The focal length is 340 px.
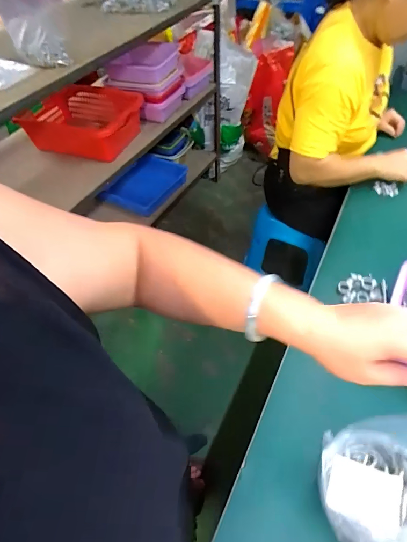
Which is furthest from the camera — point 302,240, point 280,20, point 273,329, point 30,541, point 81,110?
point 280,20

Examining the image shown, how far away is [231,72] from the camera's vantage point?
1567mm

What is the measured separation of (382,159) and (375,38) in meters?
0.290

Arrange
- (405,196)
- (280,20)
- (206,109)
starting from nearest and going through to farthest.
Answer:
1. (405,196)
2. (206,109)
3. (280,20)

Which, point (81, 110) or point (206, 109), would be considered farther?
point (206, 109)

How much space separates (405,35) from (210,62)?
882 mm

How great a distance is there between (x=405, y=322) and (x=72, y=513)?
278mm

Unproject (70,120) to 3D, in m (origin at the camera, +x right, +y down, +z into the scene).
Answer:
(-0.576, -0.653, 1.452)

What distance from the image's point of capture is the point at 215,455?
1.128 meters

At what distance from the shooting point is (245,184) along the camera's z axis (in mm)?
1987

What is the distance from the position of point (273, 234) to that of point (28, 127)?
100.1cm

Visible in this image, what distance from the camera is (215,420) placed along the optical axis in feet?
4.107

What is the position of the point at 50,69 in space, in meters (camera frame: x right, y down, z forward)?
(-0.425, -0.559, 0.928)

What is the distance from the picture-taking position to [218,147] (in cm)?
191.3

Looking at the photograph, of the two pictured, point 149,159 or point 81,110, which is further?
point 149,159

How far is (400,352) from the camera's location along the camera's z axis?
0.273 m

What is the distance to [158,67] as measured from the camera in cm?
125.5

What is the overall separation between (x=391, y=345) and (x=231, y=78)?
5.385 feet

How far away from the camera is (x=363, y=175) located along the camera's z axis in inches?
33.46

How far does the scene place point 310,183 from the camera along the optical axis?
0.897 m

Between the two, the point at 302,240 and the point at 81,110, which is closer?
the point at 302,240

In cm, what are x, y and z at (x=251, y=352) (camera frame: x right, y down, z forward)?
(18.9, 32.5, 133.0)

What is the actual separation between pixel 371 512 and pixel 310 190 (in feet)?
2.812
